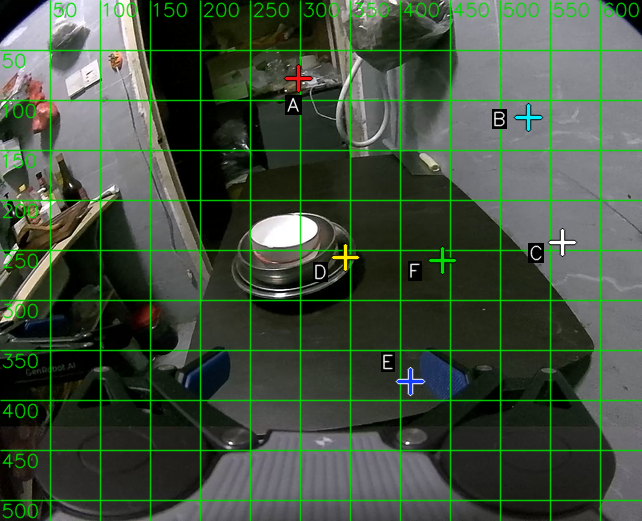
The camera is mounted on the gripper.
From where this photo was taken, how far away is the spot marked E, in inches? 9.9 in
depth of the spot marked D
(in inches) 14.1 in
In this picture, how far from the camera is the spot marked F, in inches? 14.9 in
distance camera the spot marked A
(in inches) 49.0 in
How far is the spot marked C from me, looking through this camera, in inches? 11.3 in
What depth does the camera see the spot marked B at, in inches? 11.4 in
